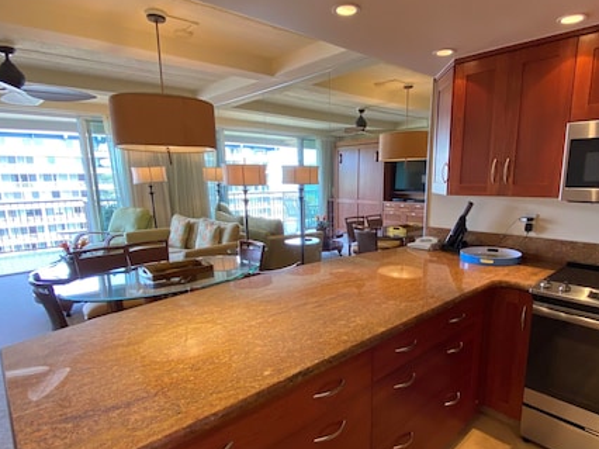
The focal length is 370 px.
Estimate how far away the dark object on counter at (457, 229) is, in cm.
264.8
